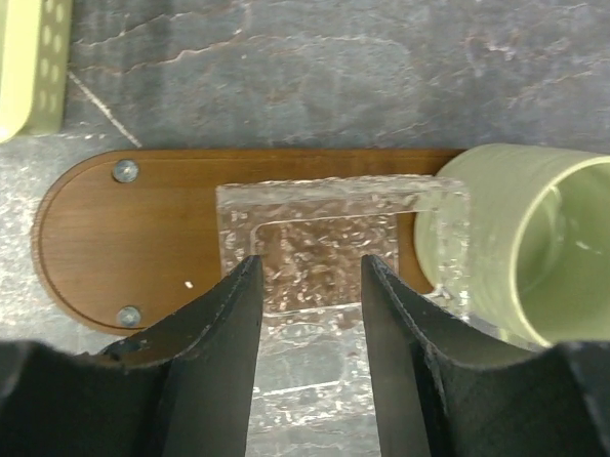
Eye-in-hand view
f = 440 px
### How far forward along the tool axis does the pale green cup sit relative to the gripper's fingertips in centimeters?
6.6 cm.

### Right or left: which way to slide the gripper toward the pale green cup?
Right.

